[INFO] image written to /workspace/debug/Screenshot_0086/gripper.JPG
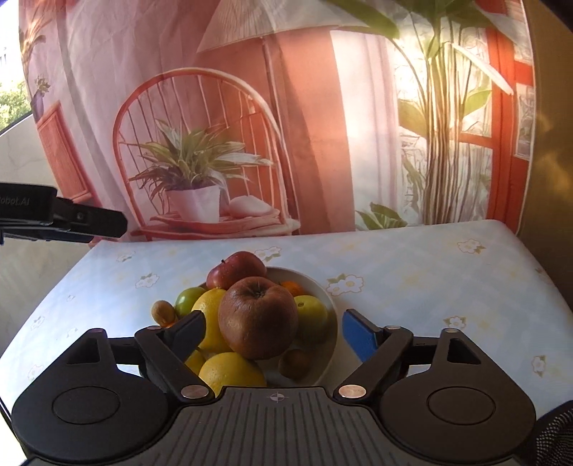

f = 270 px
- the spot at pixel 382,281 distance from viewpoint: 30.1 centimetres
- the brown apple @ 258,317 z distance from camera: 18.4 centimetres
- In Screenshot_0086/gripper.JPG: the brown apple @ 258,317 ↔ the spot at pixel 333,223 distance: 38.2 centimetres
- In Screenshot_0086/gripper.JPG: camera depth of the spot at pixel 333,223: 52.9 centimetres
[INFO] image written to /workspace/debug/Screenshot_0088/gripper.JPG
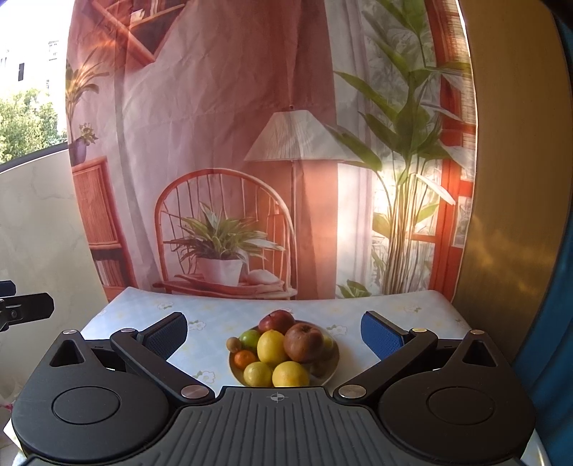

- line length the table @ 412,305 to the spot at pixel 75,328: 130.9 centimetres
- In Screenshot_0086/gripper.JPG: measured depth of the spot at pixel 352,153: 43.0 centimetres
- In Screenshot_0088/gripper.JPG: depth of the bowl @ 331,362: 42.4 centimetres
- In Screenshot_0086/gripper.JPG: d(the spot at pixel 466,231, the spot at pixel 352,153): 23.3 centimetres
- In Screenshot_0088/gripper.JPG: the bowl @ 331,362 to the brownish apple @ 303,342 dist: 8.5 centimetres
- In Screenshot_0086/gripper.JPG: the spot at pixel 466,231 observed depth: 33.9 centimetres
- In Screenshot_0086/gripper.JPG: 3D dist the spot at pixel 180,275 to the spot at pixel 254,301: 24.5 centimetres
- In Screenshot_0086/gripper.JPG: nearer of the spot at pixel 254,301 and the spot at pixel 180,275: the spot at pixel 254,301
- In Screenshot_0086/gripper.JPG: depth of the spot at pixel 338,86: 36.2 centimetres
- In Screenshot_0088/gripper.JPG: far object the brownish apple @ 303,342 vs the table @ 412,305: the table
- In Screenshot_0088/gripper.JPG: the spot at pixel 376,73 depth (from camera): 48.9 centimetres
